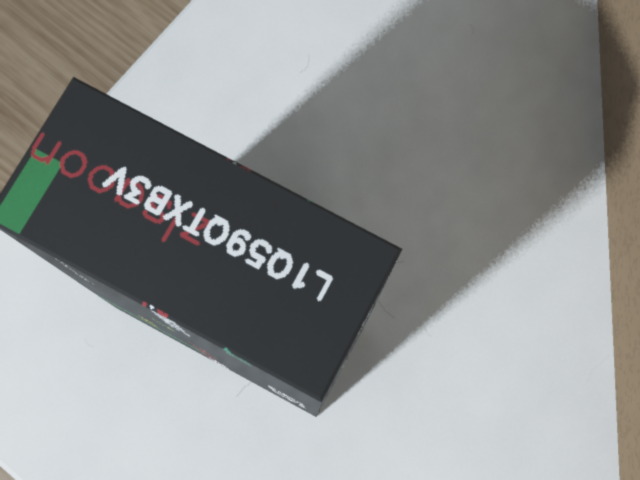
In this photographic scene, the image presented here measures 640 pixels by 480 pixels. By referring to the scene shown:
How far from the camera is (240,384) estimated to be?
356mm

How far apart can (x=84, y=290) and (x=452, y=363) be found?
14.1cm

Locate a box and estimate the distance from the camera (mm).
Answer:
(196, 244), 213 mm

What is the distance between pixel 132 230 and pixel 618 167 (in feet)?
0.697

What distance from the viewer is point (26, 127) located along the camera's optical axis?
1.257 meters

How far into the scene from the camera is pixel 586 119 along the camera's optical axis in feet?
1.241

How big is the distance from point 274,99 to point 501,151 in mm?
92

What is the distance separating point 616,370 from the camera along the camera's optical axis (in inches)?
14.01

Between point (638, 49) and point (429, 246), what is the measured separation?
0.339 feet

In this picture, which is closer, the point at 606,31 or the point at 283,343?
the point at 283,343

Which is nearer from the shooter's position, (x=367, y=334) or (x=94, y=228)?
(x=94, y=228)

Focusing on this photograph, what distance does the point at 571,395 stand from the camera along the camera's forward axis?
356 mm

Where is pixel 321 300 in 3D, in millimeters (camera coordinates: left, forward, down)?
(0, 210, 13)

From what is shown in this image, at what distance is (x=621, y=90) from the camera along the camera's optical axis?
35.6 centimetres

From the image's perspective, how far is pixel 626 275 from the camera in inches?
13.64

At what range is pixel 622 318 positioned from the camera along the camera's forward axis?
0.350 m

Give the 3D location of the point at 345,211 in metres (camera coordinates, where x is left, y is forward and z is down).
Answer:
(-0.010, 0.370, -0.011)
